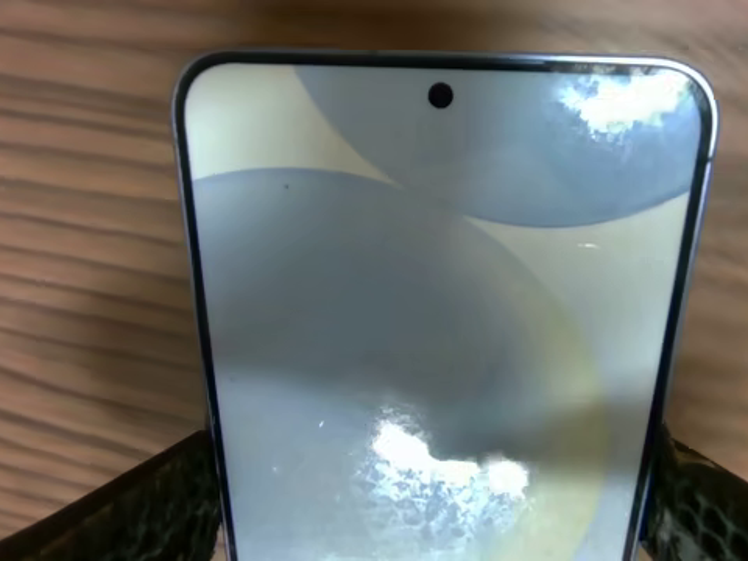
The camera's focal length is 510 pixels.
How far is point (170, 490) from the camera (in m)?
0.078
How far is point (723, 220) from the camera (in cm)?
8.2
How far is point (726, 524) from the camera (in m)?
0.070
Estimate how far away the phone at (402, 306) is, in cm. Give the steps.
Actual size: about 7.5 cm
Edge pixels: (197, 306), (683, 306)
Size in pixels = 683 - 197 = 486 px
Distance = focal length * actual size / size in pixels = 510 * 7.5 / 486 = 7.9 cm
